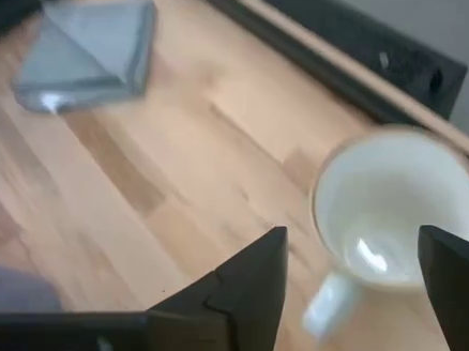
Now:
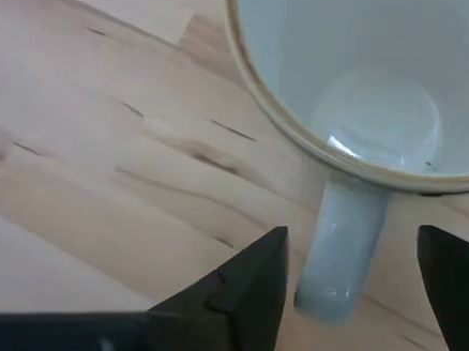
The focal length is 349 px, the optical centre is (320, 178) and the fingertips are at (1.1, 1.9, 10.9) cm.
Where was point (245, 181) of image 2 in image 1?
[295, 258]
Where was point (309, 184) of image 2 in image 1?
[326, 268]
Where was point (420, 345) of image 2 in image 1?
out of view
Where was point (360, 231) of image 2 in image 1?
[343, 295]
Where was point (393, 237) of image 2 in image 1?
[371, 319]
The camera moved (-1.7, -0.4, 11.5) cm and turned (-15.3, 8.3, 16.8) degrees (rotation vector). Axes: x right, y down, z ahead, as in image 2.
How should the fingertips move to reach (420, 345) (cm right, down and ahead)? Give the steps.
In image 1: out of view, so can't triangulate
Estimated depth ≈ 17.3 cm
Right of the camera = (x − centre x) × depth ÷ focal length = (420 − 320) × 17.3 ÷ 349 = 5.0 cm
Down from the camera = (y − centre y) × depth ÷ focal length = (345 − 178) × 17.3 ÷ 349 = 8.3 cm
Offset = (right, down, depth) − fingertips = (5.0, 8.3, 17.3) − (1.1, 1.9, 10.9) = (3.9, 6.4, 6.4) cm
Would closing now pinch that exact spot? no
